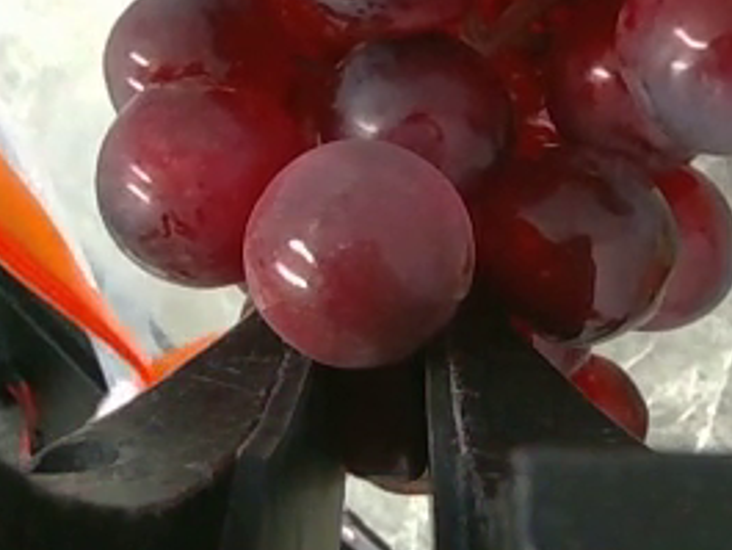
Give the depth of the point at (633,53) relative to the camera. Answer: ~10.2 cm.
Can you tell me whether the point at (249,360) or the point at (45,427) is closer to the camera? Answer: The point at (249,360).
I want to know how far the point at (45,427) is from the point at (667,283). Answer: ~46.5 cm.
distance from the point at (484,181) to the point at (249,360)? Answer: ~3.0 cm.
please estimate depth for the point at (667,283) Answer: ~11.7 cm.
